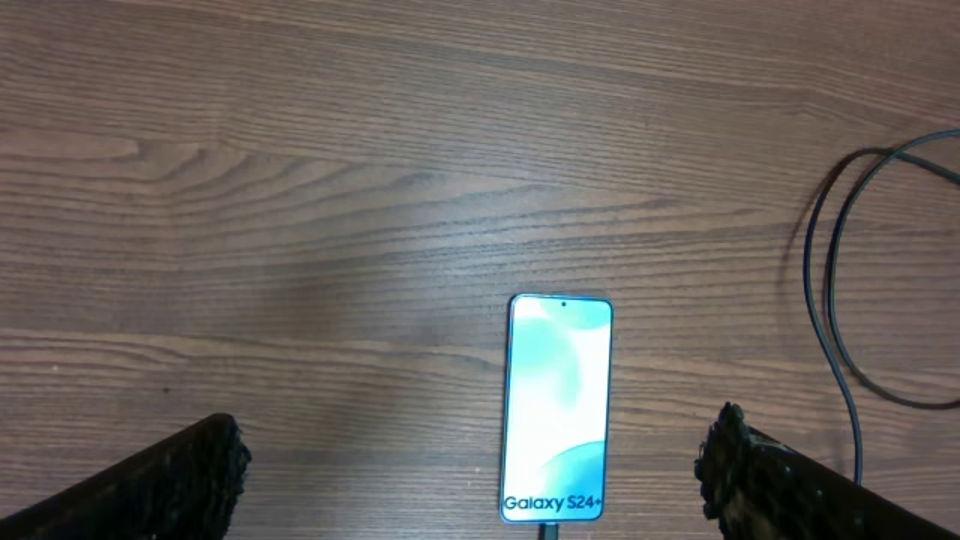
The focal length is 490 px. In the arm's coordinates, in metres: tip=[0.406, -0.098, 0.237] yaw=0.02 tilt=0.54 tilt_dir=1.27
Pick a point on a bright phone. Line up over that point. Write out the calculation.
Bright phone: pixel (561, 324)
Spot straight below the gripper: (412, 338)
Offset right in the picture ≈ 0.104 m
Offset up in the picture ≈ 0.010 m
Picture right, in the arm's axes = (cos(yaw), sin(yaw)) = (cos(0.02), sin(0.02)) = (1.000, 0.020)
Picture up, in the arm's axes = (-sin(yaw), cos(yaw)) = (-0.020, 1.000)
Move = offset right × picture right + offset up × picture up = 0.104 × (1.000, 0.020) + 0.010 × (-0.020, 1.000) = (0.104, 0.012) m
Target = tip + move = (0.406, -0.098) + (0.104, 0.012) = (0.510, -0.086) m
Length of the move = √(0.104² + 0.012²) = 0.105 m
Already lined up (within 0.02 m)? 0.105 ≥ 0.02, so no
